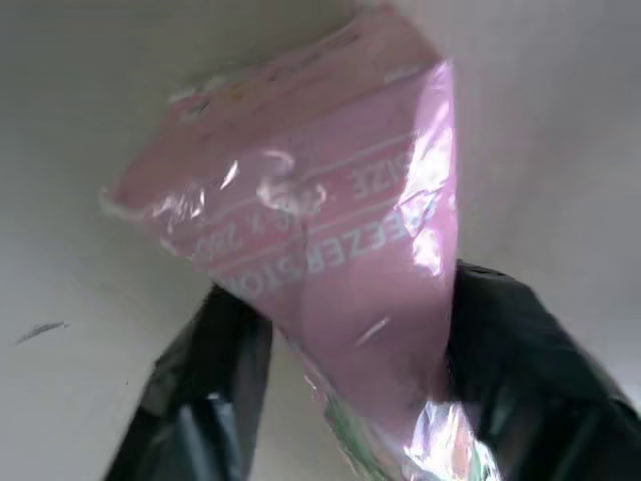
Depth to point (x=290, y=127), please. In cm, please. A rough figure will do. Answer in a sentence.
From where the picture was taken, point (x=290, y=127) is about 6 centimetres away.
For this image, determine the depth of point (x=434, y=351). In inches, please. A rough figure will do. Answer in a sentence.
The depth of point (x=434, y=351) is 3 inches.
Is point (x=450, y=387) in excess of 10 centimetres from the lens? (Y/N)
N
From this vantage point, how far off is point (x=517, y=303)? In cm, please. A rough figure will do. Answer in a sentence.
The distance from the camera to point (x=517, y=303) is 7 centimetres.
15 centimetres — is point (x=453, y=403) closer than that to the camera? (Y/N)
Y
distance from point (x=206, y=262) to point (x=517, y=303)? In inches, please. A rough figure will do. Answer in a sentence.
distance from point (x=206, y=262) to point (x=517, y=303) is roughly 2 inches
